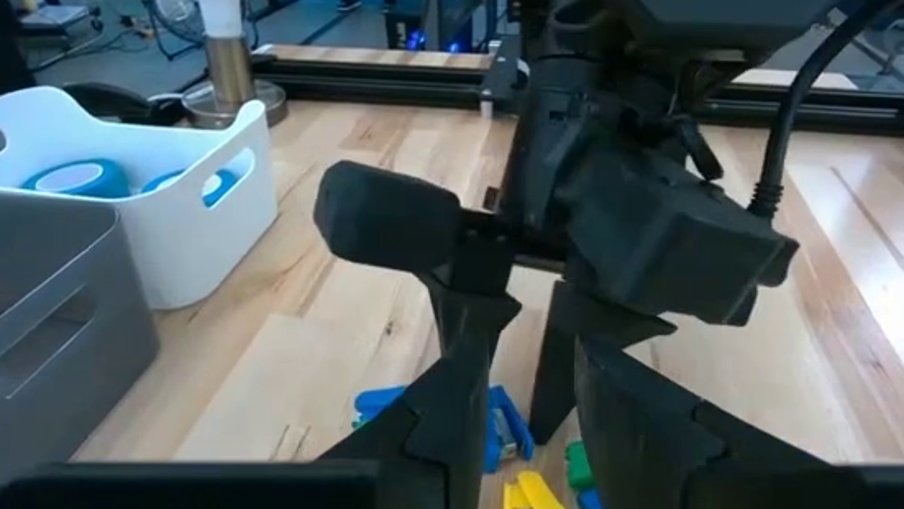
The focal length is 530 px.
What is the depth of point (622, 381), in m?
0.081
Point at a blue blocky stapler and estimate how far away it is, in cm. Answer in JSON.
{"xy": [509, 440], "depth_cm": 23.9}
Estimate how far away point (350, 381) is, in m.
0.271
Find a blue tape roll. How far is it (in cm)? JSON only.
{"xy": [94, 178], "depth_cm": 38.0}
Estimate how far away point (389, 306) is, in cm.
31.6
